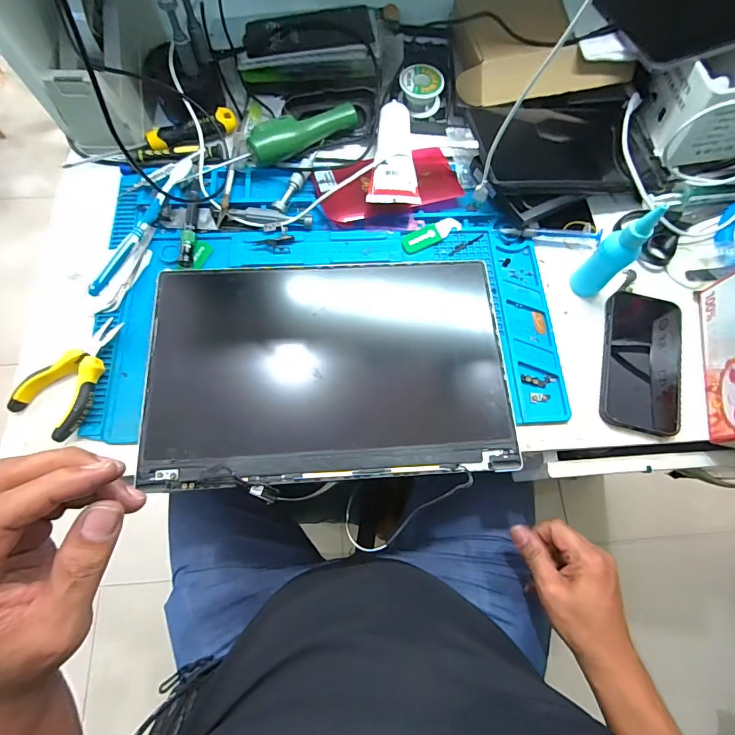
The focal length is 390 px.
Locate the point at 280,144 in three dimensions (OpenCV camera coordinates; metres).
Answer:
(-0.100, -0.255, 0.449)

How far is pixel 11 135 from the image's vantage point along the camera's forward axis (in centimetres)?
142.3

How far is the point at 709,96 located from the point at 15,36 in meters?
0.71

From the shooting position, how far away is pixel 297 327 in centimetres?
107.9

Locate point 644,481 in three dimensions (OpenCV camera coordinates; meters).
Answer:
(0.770, 0.316, 1.091)

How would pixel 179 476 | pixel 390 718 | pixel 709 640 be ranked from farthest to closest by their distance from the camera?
pixel 709 640
pixel 179 476
pixel 390 718

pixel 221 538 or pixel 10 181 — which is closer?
pixel 221 538

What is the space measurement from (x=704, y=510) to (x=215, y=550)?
1248 mm

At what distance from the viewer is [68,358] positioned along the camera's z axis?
37.8 cm

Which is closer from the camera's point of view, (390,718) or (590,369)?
(390,718)

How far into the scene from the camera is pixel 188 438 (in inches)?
44.89

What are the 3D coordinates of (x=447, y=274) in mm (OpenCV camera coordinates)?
(208, -243, 1023)

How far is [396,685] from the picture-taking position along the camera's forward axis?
253mm

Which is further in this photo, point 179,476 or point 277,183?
point 277,183

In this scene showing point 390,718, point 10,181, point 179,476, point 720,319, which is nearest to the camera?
point 390,718

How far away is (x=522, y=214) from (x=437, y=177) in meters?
0.11

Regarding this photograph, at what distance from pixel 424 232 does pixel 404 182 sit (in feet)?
0.19

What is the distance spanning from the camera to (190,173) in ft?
1.48

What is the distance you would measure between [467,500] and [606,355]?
24.4cm

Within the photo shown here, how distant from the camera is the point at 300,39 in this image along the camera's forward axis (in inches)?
18.99

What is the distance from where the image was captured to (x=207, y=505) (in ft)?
1.83

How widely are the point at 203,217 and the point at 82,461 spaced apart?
32.4 cm

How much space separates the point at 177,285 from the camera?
36.28 inches
